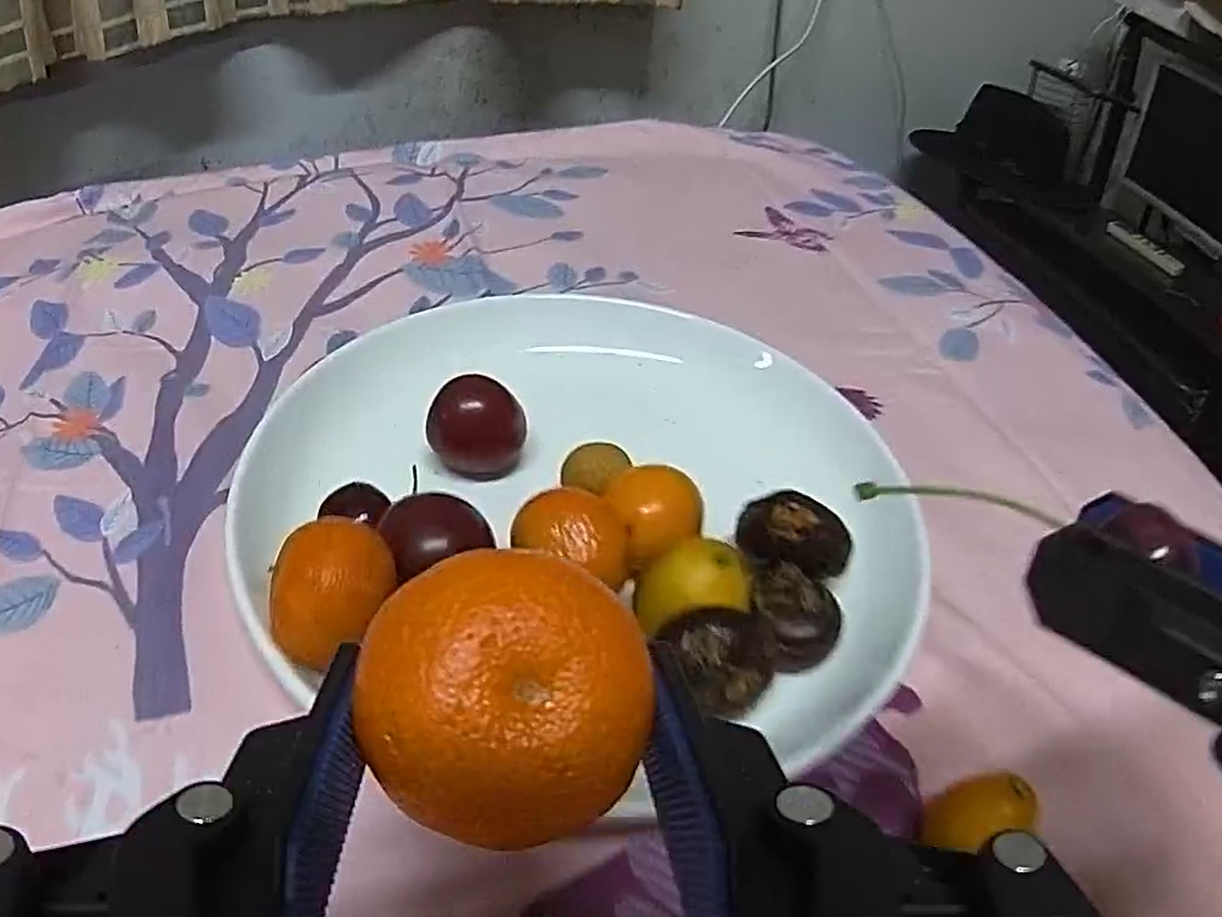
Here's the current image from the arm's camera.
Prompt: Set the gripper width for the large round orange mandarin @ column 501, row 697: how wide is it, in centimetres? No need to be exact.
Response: 4 centimetres, roughly.

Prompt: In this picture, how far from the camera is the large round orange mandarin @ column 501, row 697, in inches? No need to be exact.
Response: About 4 inches from the camera.

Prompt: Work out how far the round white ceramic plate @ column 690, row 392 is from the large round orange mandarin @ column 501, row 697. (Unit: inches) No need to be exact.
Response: Straight line: 11 inches.

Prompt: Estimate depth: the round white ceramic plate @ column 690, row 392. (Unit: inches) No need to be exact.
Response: About 13 inches.

